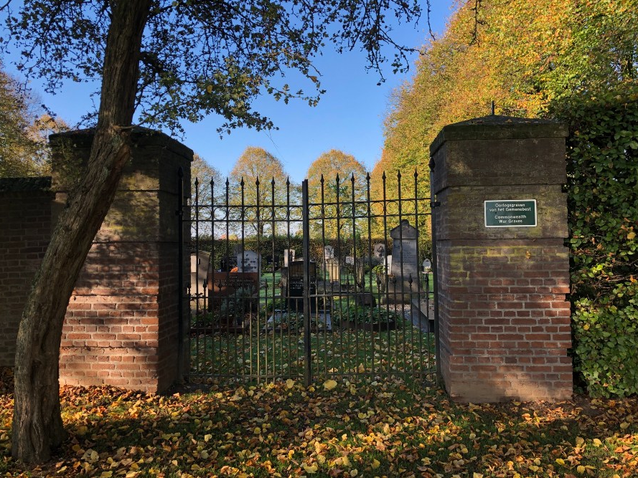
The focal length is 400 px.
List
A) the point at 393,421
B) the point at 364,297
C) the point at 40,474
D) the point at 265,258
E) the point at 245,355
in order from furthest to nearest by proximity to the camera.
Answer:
the point at 265,258 → the point at 364,297 → the point at 245,355 → the point at 393,421 → the point at 40,474

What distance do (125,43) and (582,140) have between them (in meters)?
4.61

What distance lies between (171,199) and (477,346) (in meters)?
3.86

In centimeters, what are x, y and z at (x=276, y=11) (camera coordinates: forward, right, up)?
(421, -45, 240)

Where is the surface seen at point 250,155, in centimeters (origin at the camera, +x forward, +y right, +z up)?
(3501, -605, 729)

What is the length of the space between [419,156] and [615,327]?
1790 centimetres

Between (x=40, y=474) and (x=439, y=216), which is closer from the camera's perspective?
(x=40, y=474)

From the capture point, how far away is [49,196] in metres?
5.42

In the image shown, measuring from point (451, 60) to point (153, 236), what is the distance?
19117 millimetres

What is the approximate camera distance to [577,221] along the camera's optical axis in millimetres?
4336

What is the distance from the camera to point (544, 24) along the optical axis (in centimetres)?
1066

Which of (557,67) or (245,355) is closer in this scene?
(245,355)

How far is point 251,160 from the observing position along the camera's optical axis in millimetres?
34915

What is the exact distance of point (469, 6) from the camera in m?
15.7

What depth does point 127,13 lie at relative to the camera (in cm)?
341

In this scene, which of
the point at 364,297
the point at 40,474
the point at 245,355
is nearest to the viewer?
the point at 40,474

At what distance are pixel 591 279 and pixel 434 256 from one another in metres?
1.63

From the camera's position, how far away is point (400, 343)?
7.31 m

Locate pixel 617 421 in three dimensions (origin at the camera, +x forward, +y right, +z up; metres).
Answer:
(3.83, 2.80, -1.72)

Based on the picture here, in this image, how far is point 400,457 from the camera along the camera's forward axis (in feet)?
10.9

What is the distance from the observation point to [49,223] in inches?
212

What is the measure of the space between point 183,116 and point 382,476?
3390 mm

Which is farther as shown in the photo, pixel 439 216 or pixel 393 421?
pixel 439 216
